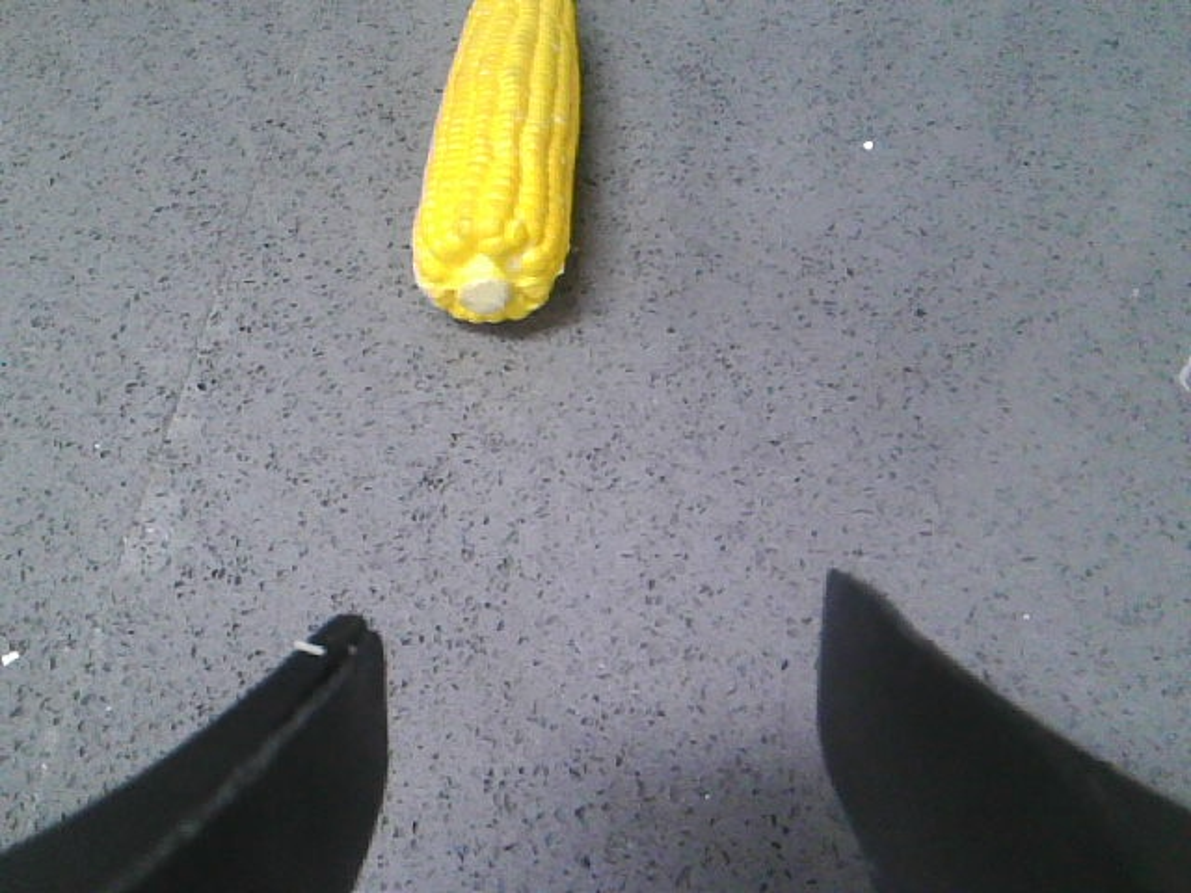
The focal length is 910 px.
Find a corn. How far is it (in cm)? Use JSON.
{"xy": [497, 186], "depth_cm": 27.1}
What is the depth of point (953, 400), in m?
0.285
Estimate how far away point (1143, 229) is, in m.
0.323
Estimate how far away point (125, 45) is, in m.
0.383
